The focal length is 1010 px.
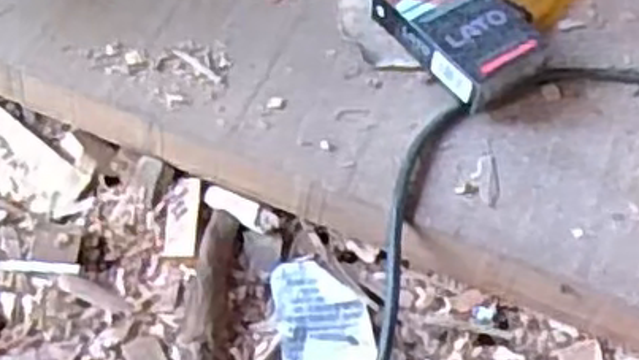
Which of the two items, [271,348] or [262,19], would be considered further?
[262,19]

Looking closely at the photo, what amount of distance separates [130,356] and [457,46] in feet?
0.778

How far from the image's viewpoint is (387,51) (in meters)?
0.576

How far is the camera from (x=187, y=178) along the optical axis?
0.551 meters

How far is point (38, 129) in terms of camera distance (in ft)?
1.858

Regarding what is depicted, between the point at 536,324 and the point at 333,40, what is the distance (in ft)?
0.645

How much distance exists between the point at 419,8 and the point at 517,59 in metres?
0.062

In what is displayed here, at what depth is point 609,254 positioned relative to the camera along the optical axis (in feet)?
1.665

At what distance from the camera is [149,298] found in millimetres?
513

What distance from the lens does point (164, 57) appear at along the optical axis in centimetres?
55.7

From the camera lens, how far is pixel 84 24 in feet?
1.855

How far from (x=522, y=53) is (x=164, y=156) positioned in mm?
203

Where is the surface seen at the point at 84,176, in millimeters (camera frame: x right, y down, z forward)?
(-129, -2, 550)

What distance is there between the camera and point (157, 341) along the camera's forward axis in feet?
1.646

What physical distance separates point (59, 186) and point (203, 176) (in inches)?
3.12

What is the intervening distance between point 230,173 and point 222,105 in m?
0.039

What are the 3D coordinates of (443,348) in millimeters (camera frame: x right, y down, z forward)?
(64, 87, 520)

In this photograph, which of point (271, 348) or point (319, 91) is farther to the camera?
point (319, 91)

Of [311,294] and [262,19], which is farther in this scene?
[262,19]

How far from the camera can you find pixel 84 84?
54.2 centimetres

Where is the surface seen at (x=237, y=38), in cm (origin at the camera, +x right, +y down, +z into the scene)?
(-4.7, -8.1, 57.6)
